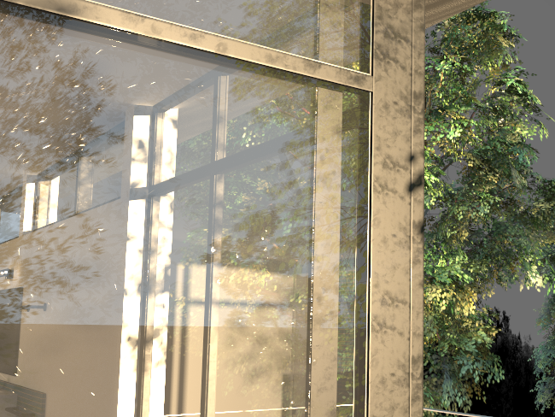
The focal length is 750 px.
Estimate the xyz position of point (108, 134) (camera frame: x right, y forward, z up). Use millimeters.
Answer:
(-388, 1829, 171)

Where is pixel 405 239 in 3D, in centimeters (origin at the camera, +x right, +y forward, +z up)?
(38, 223, -9)

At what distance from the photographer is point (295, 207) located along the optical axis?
81.0 inches

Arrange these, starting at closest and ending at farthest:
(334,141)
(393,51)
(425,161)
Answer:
(334,141) → (393,51) → (425,161)

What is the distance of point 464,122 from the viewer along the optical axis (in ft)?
31.6

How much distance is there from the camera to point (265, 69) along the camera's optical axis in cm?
206

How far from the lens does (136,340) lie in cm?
180

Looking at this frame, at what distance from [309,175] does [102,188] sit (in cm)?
57

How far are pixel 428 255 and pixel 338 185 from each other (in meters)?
8.27

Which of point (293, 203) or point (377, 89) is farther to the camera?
point (377, 89)

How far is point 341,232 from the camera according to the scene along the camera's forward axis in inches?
83.6

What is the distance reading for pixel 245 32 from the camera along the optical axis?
2046 mm

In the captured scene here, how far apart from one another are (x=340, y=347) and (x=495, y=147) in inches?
380

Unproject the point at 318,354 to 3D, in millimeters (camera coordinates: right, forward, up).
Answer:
(109, 2037, -395)

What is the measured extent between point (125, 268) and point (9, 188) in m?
0.30

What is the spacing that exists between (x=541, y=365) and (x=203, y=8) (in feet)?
52.0

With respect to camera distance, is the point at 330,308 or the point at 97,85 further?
the point at 330,308

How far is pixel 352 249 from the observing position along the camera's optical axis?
7.00 feet

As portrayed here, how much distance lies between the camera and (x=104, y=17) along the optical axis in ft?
6.07

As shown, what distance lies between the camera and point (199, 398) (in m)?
1.86

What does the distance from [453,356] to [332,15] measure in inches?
285

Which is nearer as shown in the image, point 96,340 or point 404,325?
point 96,340

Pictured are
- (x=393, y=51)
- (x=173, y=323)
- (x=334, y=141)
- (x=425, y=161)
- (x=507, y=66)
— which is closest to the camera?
(x=173, y=323)
